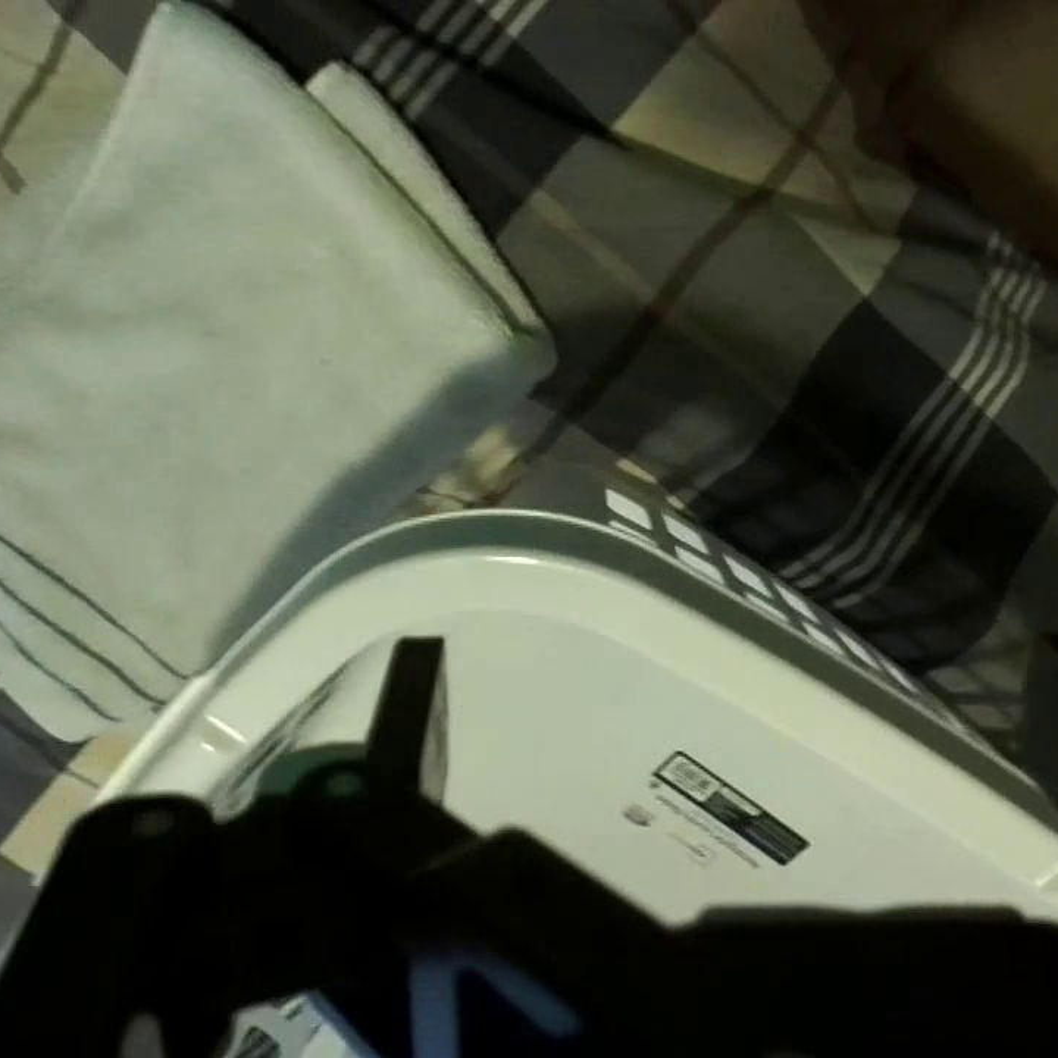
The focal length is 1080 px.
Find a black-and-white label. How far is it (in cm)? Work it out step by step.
Position in the image: (733, 810)
Edge pixels: (662, 761), (798, 854)
Size in the image = √((798 − 662)² + (854 − 761)²) = 165 px
True size ≈ 10.2 cm
Distance = focal length × true size ÷ size in the image = 1080 × 10.2 ÷ 165 = 66.8 cm
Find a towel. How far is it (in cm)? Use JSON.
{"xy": [197, 340], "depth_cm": 52.0}
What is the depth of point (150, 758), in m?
0.353
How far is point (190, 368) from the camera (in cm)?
52.5
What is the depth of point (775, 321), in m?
0.536
